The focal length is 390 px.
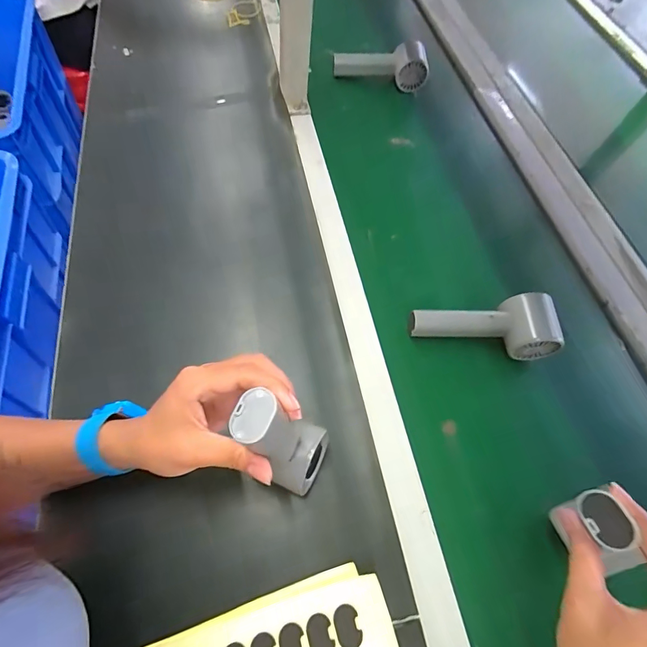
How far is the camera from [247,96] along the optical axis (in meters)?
0.636

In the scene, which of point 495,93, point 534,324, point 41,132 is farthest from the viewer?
point 41,132

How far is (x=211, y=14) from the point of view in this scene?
2.567 ft

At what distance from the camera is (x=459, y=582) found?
0.382 m

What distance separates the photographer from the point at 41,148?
0.763m

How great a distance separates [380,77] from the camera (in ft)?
2.204

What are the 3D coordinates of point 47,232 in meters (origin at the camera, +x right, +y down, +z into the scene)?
(-0.503, -0.166, 0.710)

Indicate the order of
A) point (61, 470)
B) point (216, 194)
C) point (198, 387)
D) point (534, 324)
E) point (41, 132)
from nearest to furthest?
1. point (198, 387)
2. point (61, 470)
3. point (534, 324)
4. point (216, 194)
5. point (41, 132)

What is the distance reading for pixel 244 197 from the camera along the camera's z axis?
1.722 ft

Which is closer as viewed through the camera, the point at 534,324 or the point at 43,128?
the point at 534,324

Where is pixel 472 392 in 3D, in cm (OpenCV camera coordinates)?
(17.3, 8.0, 45.3)

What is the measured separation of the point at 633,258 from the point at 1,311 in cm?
83.3

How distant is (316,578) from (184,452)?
167 mm

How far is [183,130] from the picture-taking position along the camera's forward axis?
59.8cm

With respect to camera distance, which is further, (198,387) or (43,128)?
(43,128)

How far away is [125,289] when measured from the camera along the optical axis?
0.492 m

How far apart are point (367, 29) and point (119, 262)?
1.113 meters

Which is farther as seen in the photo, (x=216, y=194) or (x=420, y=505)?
(x=216, y=194)

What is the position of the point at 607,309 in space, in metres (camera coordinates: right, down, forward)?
(0.358, -0.017, 0.490)

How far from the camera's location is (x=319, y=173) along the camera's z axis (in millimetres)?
552

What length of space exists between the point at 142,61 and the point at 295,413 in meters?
0.733

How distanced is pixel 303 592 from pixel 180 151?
0.569 metres

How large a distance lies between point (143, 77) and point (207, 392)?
64.8cm
